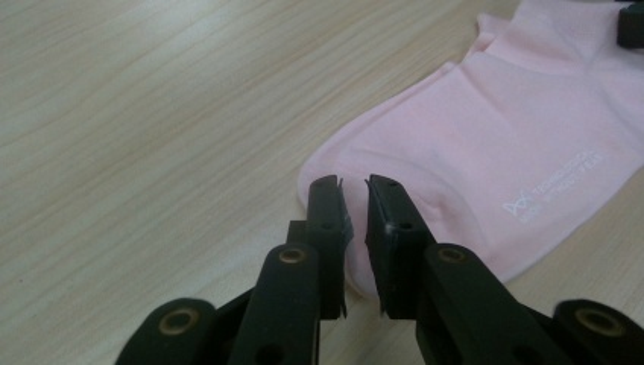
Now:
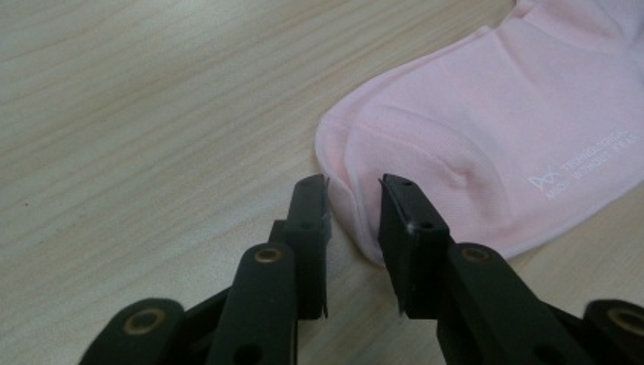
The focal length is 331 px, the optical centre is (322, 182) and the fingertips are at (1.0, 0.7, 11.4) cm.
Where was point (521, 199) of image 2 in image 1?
[497, 227]
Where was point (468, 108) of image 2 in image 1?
[438, 144]
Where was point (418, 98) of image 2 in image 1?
[388, 136]
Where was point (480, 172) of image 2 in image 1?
[452, 204]
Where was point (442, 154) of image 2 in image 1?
[416, 189]
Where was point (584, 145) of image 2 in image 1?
[552, 168]
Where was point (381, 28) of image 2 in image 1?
[349, 73]
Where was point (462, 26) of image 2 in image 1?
[424, 63]
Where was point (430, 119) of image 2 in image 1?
[402, 158]
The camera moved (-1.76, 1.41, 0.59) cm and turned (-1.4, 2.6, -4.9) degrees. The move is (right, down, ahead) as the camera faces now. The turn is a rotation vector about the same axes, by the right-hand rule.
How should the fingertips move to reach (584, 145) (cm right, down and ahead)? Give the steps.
In image 1: (552, 168)
Lens distortion: small
Corrected for the turn = (552, 168) rotated by (1.4, -2.6, 4.9) degrees = (531, 179)
Parallax in x = 531 - 584 = -53 px
Pixels from centre = 531 - 322 = 209 px
Depth = (focal length * move right - pixels from centre * move ahead) / parallax = (331 * (-1.76) - 209 * 0.59) / (-53) = (-582.56 - 123.31) / (-53) = -705.87 / (-53) = 13.3 cm
Right of the camera ≈ 10.7 cm
Down from the camera ≈ -1.5 cm
From the fingertips = (right, down, depth) - fingertips = (10.7, -1.5, 13.3) - (1.0, 0.7, 11.4) = (9.7, -2.2, 1.9) cm
Between the fingers? no
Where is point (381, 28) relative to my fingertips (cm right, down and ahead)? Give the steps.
In image 1: (349, 73)
Lens distortion: small
Corrected for the turn = (349, 73) rotated by (1.4, -2.6, 4.9) degrees = (344, 66)
Parallax in y = 66 - 28 = 38 px
Pixels from centre = 66 - 182 = -116 px
Depth = (focal length * move down - pixels from centre * move ahead) / parallax = (331 * 1.41 - (-116) * 0.59) / 38 = (466.71 - (-68.44)) / 38 = 535.15 / 38 = 14.1 cm
Right of the camera = (x - centre x) * depth / focal length = (381 - 322) * 14.1 / 331 = 2.5 cm
Down from the camera = (y - centre y) * depth / focal length = (28 - 182) * 14.1 / 331 = -6.6 cm
From the fingertips = (right, down, depth) - fingertips = (2.5, -6.6, 14.1) - (1.0, 0.7, 11.4) = (1.5, -7.3, 2.7) cm
Between the fingers? no
